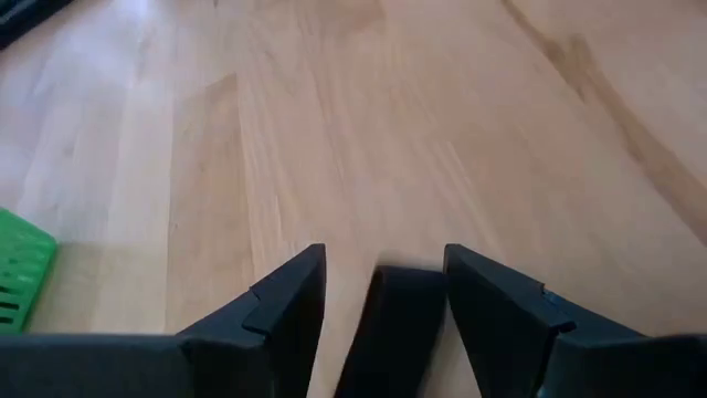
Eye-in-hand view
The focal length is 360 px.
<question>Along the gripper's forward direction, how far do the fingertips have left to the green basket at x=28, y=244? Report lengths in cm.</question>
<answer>8 cm</answer>
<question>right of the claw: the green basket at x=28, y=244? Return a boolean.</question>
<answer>false</answer>
